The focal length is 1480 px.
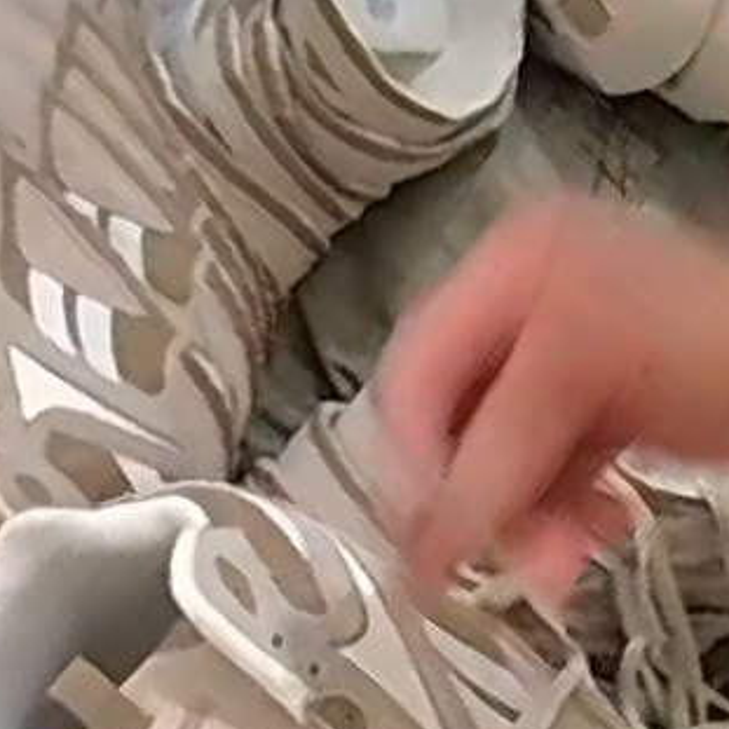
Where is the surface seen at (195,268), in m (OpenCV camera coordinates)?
(-0.076, -0.044, 0.672)

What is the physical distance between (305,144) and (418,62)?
90 millimetres

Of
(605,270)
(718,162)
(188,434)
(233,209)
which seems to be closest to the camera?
(605,270)

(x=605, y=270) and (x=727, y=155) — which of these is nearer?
(x=605, y=270)

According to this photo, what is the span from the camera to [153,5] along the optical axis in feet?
2.84

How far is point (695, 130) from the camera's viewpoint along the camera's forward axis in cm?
78.8

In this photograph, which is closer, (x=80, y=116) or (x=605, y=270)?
(x=605, y=270)

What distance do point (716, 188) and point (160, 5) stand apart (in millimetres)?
342

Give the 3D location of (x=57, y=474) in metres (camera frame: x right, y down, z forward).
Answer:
(-0.127, 0.045, 0.621)

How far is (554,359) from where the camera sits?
1.009 feet

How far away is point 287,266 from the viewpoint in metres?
0.73

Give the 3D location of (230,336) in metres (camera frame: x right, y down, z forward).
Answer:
(-0.060, -0.013, 0.672)

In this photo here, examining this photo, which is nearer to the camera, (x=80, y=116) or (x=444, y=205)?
(x=80, y=116)

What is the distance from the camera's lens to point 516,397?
311mm

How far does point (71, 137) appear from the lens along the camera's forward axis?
0.68m

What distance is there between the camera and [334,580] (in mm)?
388

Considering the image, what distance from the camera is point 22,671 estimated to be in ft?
1.25

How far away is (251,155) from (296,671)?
0.41 metres

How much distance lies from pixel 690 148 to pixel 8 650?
0.52 metres

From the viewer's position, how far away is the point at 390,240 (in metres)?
0.81

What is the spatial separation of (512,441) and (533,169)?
486 millimetres

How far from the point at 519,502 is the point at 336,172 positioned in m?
0.44

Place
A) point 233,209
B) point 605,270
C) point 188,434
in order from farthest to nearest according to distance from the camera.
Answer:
point 233,209
point 188,434
point 605,270
